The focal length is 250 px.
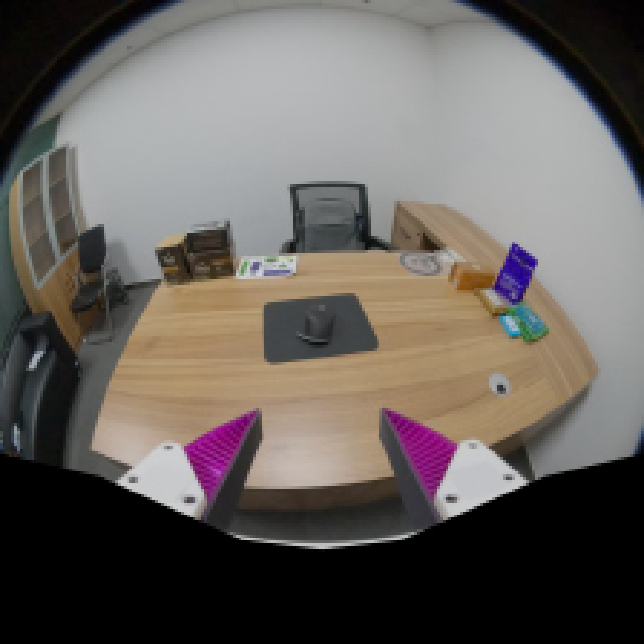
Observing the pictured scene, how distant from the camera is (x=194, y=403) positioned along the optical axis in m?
0.438

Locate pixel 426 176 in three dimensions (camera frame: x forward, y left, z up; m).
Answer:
(1.651, -0.840, 1.157)

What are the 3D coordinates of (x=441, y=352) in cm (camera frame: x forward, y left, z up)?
(55.2, -28.4, -7.5)

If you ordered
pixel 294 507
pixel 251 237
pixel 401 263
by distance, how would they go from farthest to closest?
pixel 251 237, pixel 401 263, pixel 294 507

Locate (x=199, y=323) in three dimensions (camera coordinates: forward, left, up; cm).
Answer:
(61.0, 32.3, -0.7)

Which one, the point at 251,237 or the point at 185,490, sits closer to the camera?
the point at 185,490

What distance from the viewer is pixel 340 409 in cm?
44.8

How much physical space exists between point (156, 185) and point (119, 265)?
95.0 centimetres

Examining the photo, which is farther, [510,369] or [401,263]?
[401,263]

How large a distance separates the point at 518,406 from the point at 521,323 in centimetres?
29.9

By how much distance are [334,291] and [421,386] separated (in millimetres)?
363

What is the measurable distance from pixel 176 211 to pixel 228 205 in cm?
46.2

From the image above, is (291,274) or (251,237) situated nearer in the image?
(291,274)

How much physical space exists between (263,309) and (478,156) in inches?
62.93

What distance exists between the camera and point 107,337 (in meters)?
1.462

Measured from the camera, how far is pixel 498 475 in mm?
64

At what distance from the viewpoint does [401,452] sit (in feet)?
0.358

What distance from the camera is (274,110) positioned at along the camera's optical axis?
49.42 inches

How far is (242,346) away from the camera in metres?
0.558

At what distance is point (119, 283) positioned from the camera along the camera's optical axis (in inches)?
67.48

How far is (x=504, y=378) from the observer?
0.482 metres

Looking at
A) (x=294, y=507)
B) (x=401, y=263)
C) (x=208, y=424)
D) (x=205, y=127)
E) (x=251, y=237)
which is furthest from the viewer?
(x=251, y=237)

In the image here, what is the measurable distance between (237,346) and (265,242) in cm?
158.4
